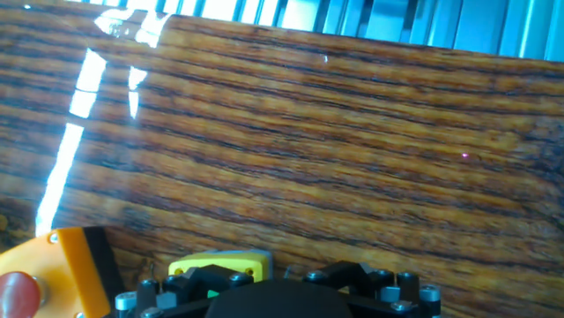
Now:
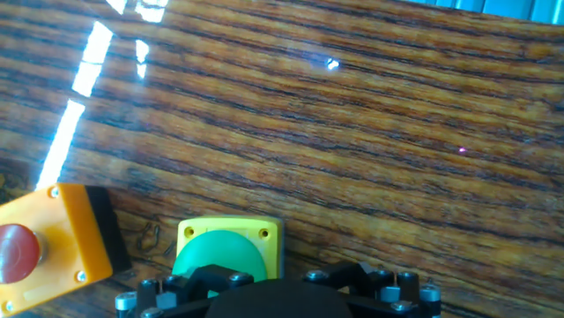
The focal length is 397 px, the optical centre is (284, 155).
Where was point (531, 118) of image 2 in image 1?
[502, 148]
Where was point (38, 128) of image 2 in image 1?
[38, 172]
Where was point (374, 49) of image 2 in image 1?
[352, 87]
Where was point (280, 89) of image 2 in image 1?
[265, 127]
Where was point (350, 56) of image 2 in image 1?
[329, 94]
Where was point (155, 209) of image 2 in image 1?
[150, 246]
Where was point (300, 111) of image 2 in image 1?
[284, 148]
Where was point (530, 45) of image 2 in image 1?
[498, 78]
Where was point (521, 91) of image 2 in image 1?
[492, 122]
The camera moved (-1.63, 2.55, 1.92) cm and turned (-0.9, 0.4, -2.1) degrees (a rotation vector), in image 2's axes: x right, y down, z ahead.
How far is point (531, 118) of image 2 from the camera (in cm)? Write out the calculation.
Match in image 1: (502, 148)
Lens distortion: small
Corrected for the turn = (502, 148) rotated by (0.9, -0.4, 2.1) degrees = (499, 150)
Shift in x = 499 − 531 = -32 px
Pixels from centre = 499 − 284 = 215 px
Depth = (focal length × move right − pixels from centre × move ahead) / shift = (397 × (-1.63) − 215 × 1.92) / (-32) = (-647.11 − 412.8) / (-32) = -1059.91 / (-32) = 33.1 cm
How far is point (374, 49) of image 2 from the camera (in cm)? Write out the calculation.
Match in image 1: (352, 87)
Lens distortion: small
Corrected for the turn = (352, 87) rotated by (0.9, -0.4, 2.1) degrees = (352, 83)
Shift in y = 83 − 49 = 34 px
Pixels from centre = 83 − 155 = -72 px
Depth = (focal length × move down − pixels from centre × move ahead) / shift = (397 × 2.55 − (-72) × 1.92) / 34 = (1012.35 − (-138.24)) / 34 = 1150.59 / 34 = 33.8 cm
